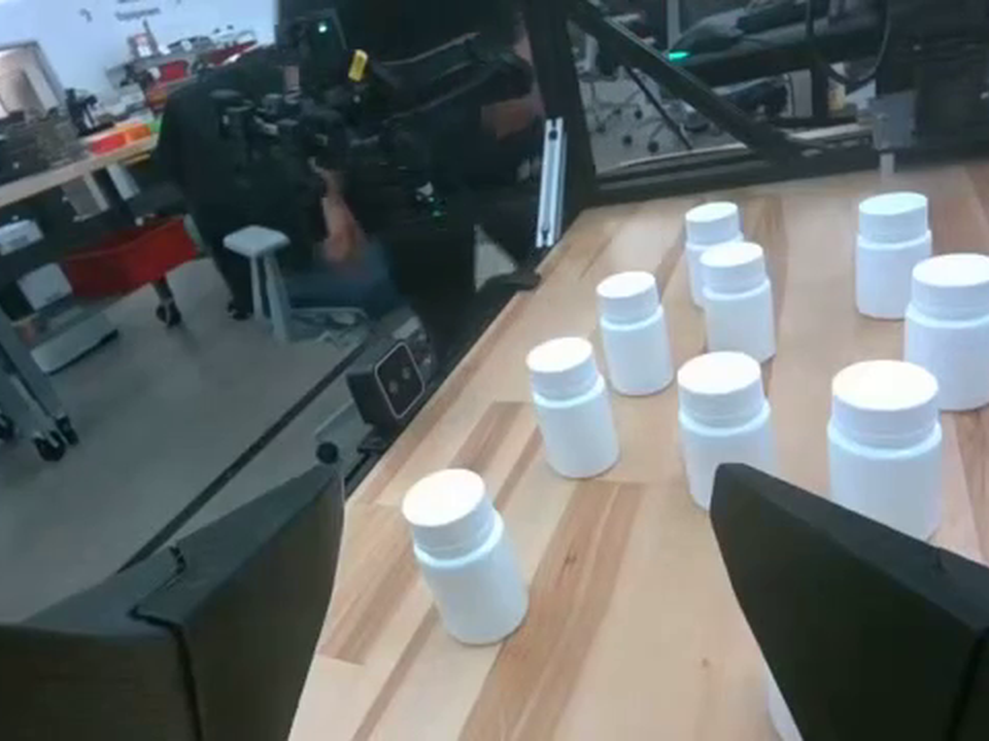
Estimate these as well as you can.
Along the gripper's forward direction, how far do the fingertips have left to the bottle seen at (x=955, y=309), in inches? 8.1
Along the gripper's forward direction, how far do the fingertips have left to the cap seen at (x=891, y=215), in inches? 11.8
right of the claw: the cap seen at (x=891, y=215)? Yes
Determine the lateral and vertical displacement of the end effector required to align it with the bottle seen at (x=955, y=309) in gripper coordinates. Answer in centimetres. right by 21.6, down by 2.4
